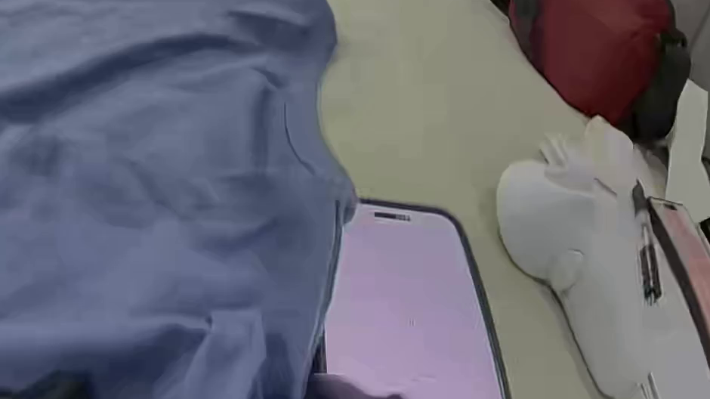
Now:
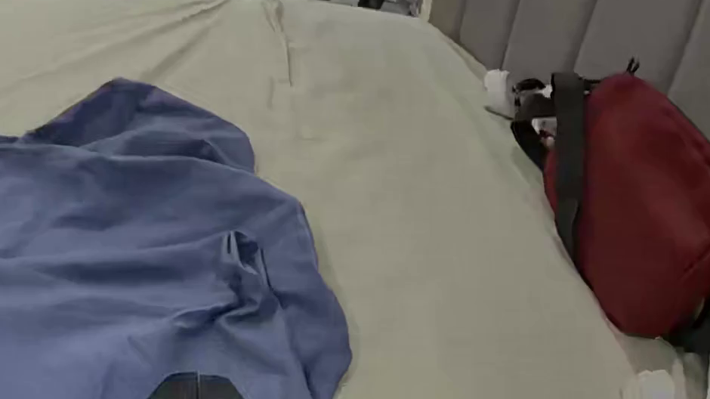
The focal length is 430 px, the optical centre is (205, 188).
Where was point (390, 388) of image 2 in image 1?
[371, 70]
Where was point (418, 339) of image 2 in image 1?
[393, 55]
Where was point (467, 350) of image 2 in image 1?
[435, 71]
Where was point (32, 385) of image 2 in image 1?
[88, 34]
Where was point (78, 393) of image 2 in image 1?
[127, 35]
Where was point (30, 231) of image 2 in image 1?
out of view
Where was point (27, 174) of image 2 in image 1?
out of view
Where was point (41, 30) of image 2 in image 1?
out of view
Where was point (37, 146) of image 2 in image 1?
out of view
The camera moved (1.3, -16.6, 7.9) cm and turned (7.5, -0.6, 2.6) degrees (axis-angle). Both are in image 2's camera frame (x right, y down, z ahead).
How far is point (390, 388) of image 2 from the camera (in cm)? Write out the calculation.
Same point in image 1: (371, 70)
Lens distortion: too large to triangulate
Depth ≈ 21.6 cm
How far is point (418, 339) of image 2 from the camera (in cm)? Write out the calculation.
Same point in image 1: (393, 55)
Lens distortion: too large to triangulate
Depth ≈ 24.1 cm
